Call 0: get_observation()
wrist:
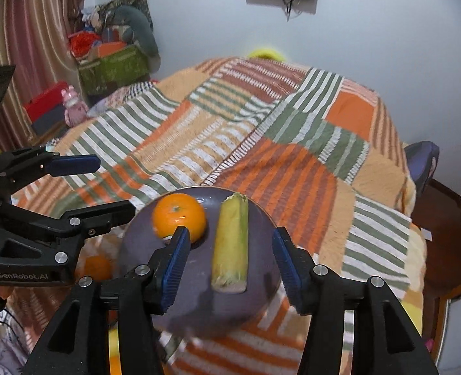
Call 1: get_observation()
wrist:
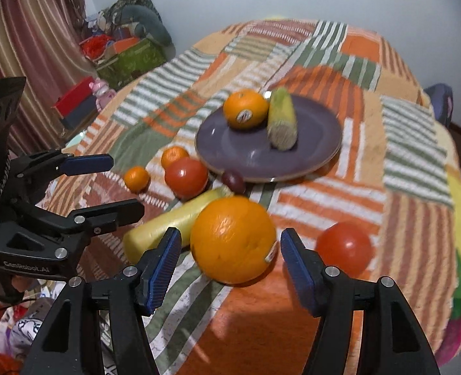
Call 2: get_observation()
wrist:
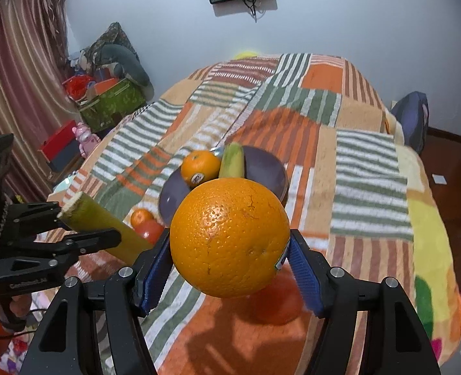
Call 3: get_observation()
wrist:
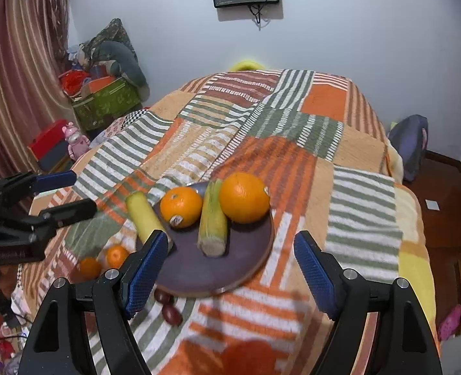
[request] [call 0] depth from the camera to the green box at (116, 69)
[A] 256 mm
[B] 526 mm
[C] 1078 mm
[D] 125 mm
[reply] [C]
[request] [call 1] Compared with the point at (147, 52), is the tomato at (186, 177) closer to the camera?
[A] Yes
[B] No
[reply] [A]
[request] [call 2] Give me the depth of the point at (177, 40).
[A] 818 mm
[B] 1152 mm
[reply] [B]
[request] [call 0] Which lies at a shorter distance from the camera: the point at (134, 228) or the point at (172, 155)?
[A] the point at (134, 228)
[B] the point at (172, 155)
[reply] [A]
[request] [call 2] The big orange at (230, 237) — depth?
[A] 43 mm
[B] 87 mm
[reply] [B]
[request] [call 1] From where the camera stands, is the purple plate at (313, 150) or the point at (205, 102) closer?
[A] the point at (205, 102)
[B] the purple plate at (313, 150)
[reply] [B]
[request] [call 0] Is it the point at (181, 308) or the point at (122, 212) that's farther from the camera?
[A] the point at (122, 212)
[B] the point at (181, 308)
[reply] [B]
